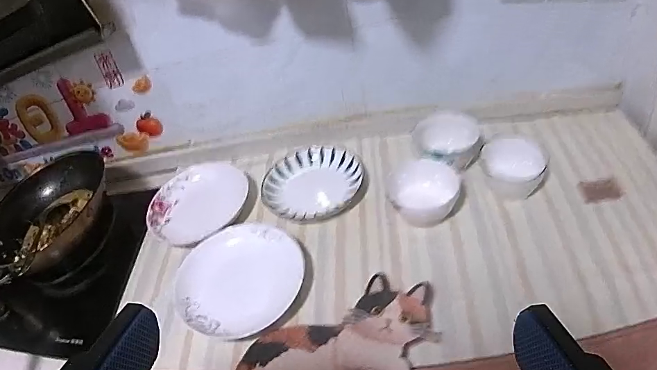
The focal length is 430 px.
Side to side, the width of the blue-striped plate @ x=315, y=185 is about 0.19 m.
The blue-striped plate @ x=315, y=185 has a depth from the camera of 0.76 m.
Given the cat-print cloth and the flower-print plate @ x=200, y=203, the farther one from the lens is the flower-print plate.
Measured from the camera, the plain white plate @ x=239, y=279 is 0.64 m away.
